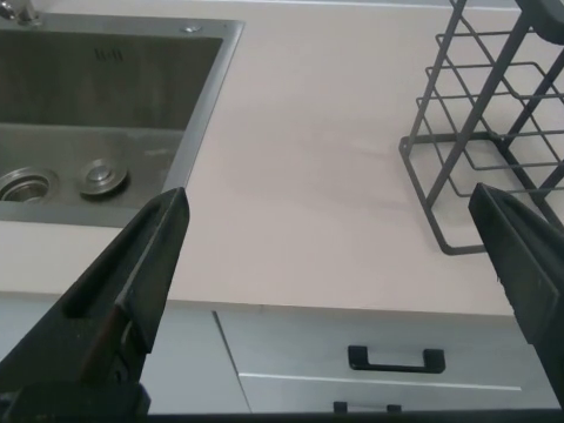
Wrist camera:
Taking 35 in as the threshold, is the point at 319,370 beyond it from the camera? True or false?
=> False.
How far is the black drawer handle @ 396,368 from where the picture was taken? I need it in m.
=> That's 0.376 m.
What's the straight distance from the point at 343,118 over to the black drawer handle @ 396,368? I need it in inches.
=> It's about 10.5 in.
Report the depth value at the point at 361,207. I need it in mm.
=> Somewhere near 338 mm.
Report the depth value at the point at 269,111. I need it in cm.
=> Roughly 42.2 cm from the viewpoint.
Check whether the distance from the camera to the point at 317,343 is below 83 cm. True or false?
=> True.
